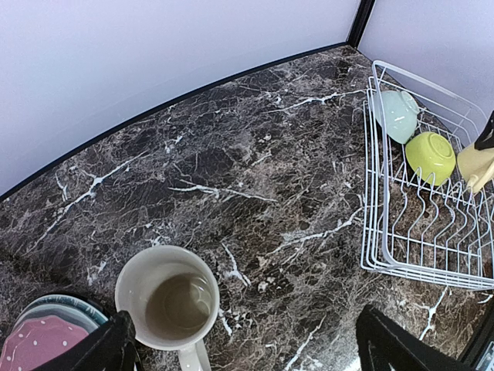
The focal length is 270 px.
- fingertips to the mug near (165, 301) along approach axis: 6.3 in
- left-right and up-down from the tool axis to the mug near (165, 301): Left 3.9 in, down 6.8 in
